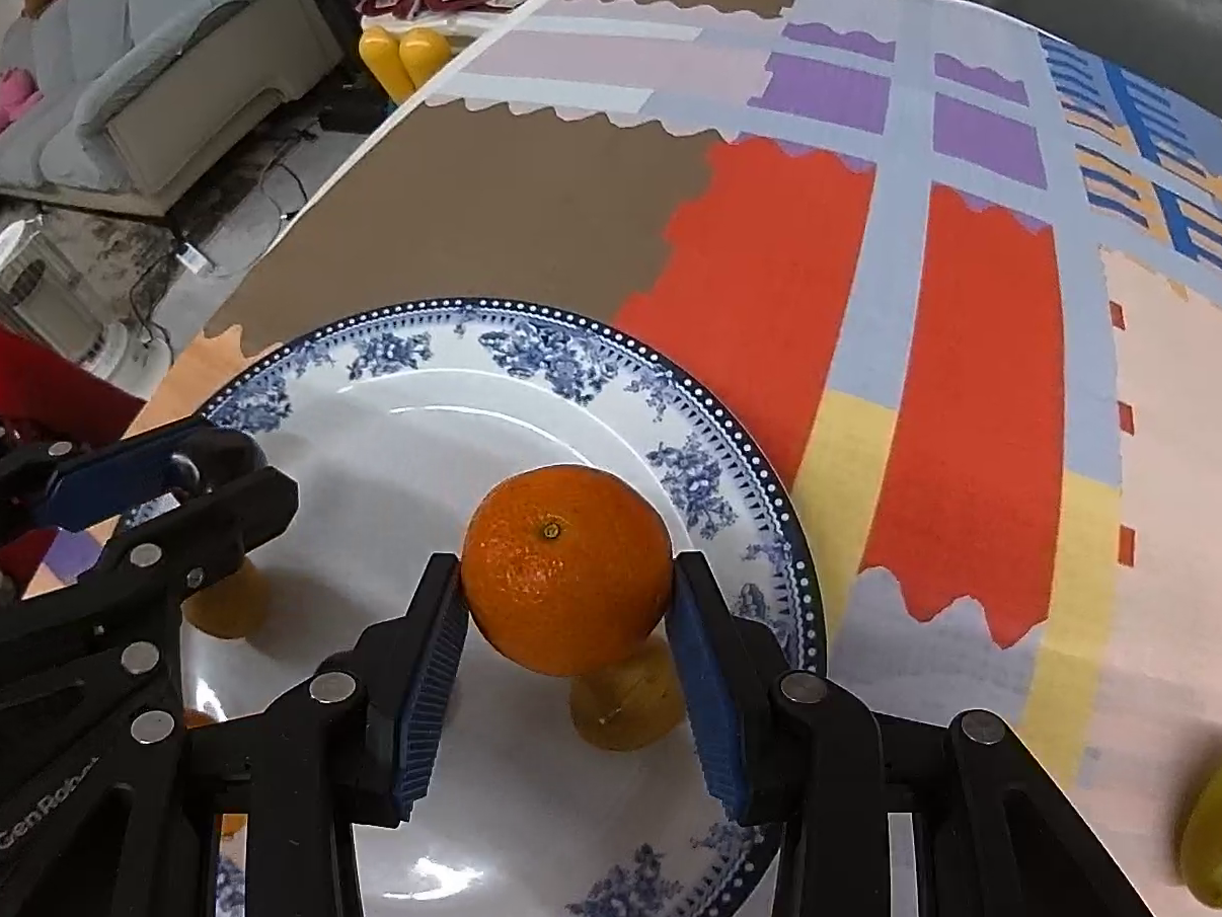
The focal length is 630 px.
Cutting a taut straight cable from the camera to each object, which object, the tan fruit at <228, 607> or the large orange at <567, 582>, gets the shorter cable?
The large orange
Towing the large orange at <567, 582> and the tan fruit at <228, 607> away from the lens together, is the tan fruit at <228, 607> the trailing one?
No
Of the tan fruit at <228, 607> and the large orange at <567, 582>, how many sit further left in the photo than the large orange at <567, 582>: one or none?
One
Suppose wrapping paper unrolled sideways across the frame reached the large orange at <567, 582> first and the tan fruit at <228, 607> second. Which edge, left or right, did it start at?
Right
